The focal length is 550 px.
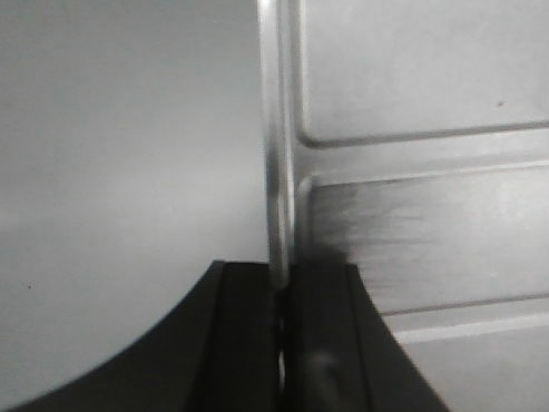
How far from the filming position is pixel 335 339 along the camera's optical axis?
8.7 centimetres

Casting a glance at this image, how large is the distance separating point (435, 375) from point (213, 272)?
0.241ft

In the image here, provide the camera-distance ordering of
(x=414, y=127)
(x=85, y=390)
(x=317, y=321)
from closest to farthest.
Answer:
(x=85, y=390) → (x=317, y=321) → (x=414, y=127)

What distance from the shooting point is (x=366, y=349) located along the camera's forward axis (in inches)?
3.31

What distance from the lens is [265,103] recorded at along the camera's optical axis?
0.370 ft

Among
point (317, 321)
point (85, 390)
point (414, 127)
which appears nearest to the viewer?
point (85, 390)

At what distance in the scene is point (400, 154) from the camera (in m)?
0.12

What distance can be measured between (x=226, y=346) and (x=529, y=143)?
79mm

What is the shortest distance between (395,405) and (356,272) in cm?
4.3

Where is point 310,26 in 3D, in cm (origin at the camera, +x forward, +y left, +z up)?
(11.2, -0.7, 3.7)

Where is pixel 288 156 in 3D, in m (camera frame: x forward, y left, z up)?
(0.118, -0.003, 0.011)

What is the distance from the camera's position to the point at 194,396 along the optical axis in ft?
0.23

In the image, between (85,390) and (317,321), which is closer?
(85,390)

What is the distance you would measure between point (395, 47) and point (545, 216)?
52 millimetres

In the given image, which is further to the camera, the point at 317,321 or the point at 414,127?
the point at 414,127

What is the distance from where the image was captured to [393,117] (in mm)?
114

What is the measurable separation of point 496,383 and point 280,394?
0.09 metres

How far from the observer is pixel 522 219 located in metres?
0.13

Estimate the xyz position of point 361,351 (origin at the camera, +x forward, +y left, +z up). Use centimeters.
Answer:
(8.3, -1.3, -2.2)

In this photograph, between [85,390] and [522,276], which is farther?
[522,276]

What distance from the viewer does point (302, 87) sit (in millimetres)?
115

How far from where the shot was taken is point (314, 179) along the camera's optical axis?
11.7cm
